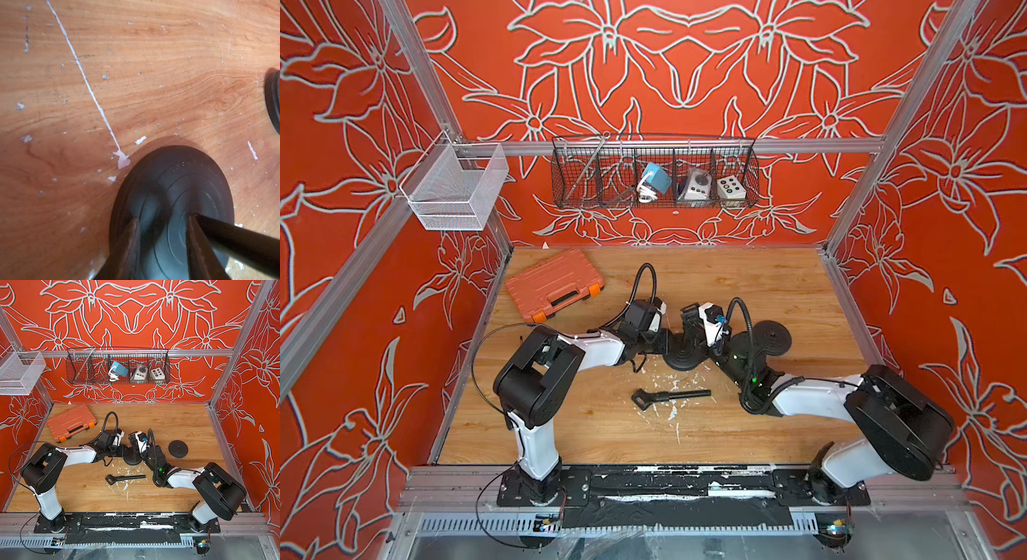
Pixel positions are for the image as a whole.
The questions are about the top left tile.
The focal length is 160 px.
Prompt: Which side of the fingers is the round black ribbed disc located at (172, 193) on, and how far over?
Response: 0.008 metres to the right

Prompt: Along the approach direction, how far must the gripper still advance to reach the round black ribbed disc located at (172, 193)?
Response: ~0.019 metres

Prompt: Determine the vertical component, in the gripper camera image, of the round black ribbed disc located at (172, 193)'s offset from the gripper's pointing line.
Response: 0.004 metres up

